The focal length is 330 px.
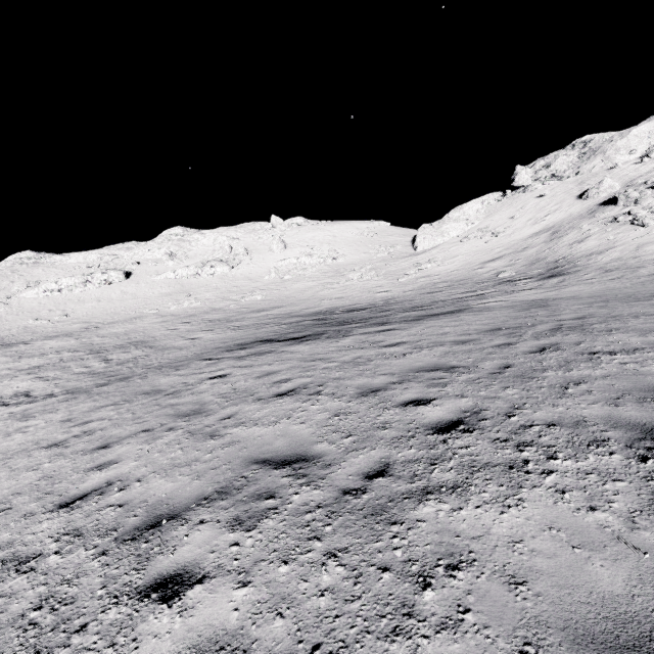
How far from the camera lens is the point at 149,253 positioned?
58.9m

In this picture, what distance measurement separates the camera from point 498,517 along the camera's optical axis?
2.92m

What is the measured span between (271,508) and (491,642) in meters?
2.39

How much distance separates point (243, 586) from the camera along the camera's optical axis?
280cm

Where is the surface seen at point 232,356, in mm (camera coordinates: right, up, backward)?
(-4015, -1237, -13891)

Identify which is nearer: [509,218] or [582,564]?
[582,564]

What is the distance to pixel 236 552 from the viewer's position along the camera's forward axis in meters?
3.19

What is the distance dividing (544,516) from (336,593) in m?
1.88

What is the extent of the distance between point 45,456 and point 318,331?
11025 millimetres

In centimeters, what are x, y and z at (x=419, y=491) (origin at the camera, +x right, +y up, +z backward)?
(98, -175, -348)

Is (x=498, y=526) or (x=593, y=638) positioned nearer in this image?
(x=593, y=638)

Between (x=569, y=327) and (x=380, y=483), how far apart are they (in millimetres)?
8093

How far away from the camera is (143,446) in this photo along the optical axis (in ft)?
21.4

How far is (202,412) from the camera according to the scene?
775cm

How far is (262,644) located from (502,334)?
9221mm

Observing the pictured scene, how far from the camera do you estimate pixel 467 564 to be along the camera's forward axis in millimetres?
2545

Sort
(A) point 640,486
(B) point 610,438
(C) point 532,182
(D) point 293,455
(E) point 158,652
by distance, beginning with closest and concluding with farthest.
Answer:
(E) point 158,652
(A) point 640,486
(B) point 610,438
(D) point 293,455
(C) point 532,182

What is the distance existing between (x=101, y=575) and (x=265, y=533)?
1.76 meters

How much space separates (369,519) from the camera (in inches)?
127

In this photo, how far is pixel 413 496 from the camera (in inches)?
135

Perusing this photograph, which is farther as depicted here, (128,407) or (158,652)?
(128,407)

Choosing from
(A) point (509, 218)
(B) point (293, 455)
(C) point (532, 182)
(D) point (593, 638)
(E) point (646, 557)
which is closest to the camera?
(D) point (593, 638)

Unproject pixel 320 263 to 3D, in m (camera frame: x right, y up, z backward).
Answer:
(-1.01, 9.68, -49.56)
